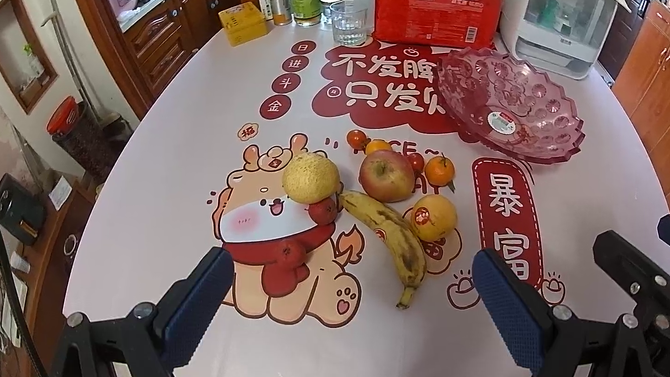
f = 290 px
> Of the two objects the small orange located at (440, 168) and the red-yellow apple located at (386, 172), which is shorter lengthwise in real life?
the small orange
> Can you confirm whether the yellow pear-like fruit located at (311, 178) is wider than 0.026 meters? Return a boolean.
true
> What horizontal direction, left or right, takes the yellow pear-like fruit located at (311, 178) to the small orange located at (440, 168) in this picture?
right
